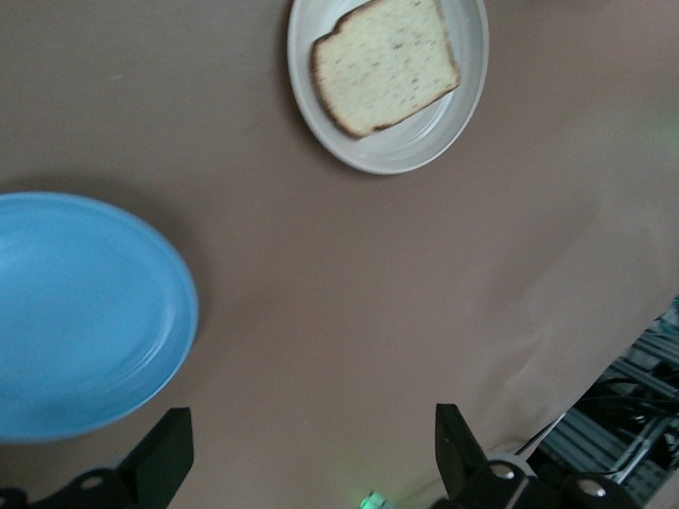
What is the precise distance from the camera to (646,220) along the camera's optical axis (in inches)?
25.25

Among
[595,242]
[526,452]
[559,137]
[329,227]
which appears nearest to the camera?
[329,227]

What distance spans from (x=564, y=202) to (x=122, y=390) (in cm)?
55.6

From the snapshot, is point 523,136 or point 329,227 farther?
point 523,136

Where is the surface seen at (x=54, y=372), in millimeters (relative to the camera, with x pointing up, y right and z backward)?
(-92, -233, -329)

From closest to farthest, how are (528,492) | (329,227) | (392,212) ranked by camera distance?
(528,492) → (329,227) → (392,212)

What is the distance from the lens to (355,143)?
37.7 centimetres

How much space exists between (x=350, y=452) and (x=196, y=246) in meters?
0.33

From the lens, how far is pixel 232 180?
1.148 feet

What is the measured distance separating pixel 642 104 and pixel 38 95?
2.215 feet

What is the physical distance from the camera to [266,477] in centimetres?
47.2

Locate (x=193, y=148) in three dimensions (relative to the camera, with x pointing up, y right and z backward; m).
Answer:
(0.088, -0.120, -0.329)

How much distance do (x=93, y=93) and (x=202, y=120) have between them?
7.4 centimetres

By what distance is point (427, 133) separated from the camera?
1.327 ft

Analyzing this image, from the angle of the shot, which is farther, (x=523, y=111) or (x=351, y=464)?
(x=351, y=464)

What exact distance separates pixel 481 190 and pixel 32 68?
421 mm

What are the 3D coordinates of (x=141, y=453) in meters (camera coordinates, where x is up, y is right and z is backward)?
(-0.056, -0.058, -0.117)

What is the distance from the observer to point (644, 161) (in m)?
0.59

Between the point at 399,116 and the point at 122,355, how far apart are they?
32.3 cm

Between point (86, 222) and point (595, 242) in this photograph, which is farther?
point (595, 242)

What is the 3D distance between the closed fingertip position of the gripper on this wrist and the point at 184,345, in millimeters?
232

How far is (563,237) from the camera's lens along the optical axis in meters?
0.56

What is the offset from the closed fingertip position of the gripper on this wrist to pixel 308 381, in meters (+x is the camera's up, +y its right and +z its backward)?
(-0.073, -0.028, -0.289)

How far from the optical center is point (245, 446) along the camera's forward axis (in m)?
0.45

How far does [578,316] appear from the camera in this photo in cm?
64.4

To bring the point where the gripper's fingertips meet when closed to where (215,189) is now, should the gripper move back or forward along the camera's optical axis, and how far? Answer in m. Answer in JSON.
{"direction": "forward", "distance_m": 0.182}

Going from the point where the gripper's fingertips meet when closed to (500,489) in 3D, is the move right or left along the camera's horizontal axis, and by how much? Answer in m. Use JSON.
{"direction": "right", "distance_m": 0.048}
